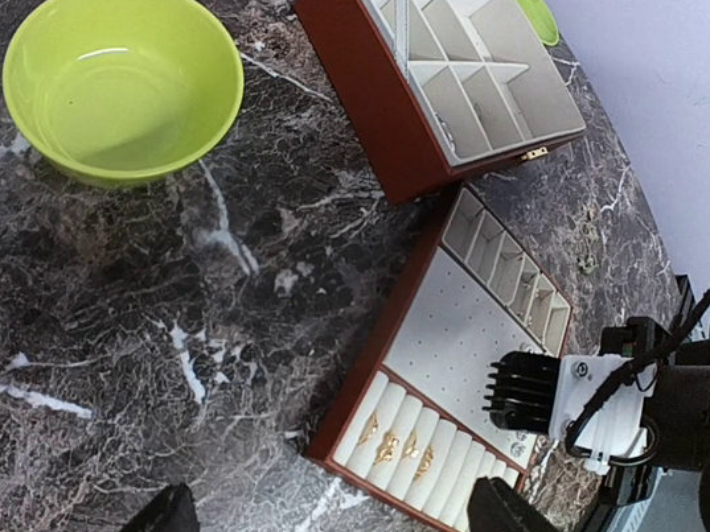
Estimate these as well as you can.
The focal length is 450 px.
Q: Could you estimate how far the spot at pixel (271, 499) is from the camera in m? Digits only.
A: 0.211
Q: Work out how far the spot at pixel (447, 474) is from the spot at pixel (489, 27). (Unit: m) Digits only.
A: 0.414
Q: How much distance separates the camera from the spot at pixel (489, 27) in m? Digits only.
A: 0.412
Q: How far from the camera would you say the spot at pixel (520, 21) is in m? Digits only.
A: 0.386
Q: Need depth of the spot at pixel (270, 13) from the camera. (Unit: m) Digits only.
A: 0.287
Q: Of the spot at pixel (192, 424) and the spot at pixel (447, 474), which is a longer way from the camera?
A: spot at pixel (447, 474)
Q: Report the point-to-point distance between the spot at pixel (520, 21) and the spot at pixel (192, 424). (Unit: m) Digits only.
A: 0.442
